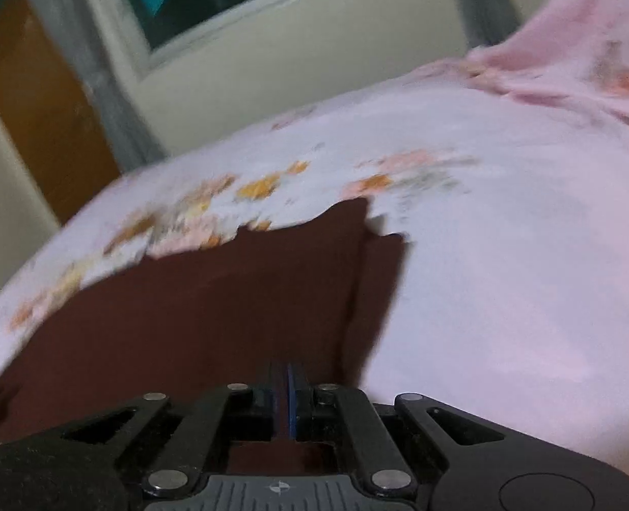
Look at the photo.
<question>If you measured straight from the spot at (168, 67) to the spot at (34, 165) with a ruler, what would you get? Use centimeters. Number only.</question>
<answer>124.6</answer>
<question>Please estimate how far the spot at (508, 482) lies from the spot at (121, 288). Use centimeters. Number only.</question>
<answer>42.6</answer>
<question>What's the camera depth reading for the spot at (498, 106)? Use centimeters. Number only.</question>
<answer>46.2</answer>
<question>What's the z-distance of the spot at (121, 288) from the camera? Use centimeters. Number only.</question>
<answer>39.2</answer>
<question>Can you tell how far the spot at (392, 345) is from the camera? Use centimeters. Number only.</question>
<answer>20.5</answer>
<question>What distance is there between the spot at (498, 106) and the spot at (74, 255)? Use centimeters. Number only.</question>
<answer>82.1</answer>
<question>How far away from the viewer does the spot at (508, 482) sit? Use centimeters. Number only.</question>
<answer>5.1</answer>
